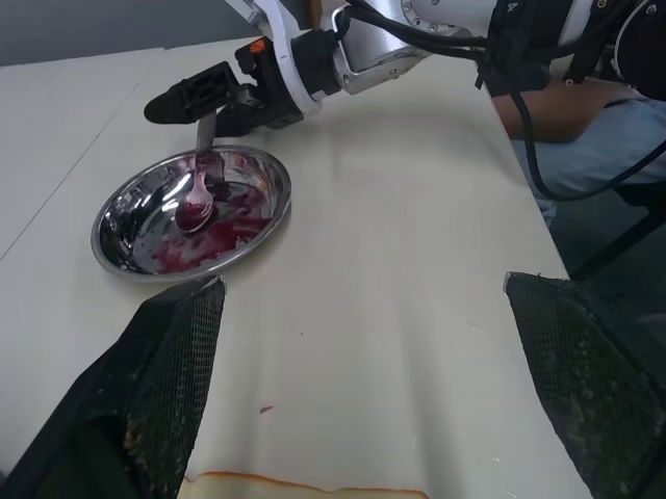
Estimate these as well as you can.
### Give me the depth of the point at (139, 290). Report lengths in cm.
The point at (139, 290) sits about 26.3cm away.

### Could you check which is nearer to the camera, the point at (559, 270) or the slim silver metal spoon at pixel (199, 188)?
It looks like the point at (559, 270) is nearer.

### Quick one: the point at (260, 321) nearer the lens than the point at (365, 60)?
Yes

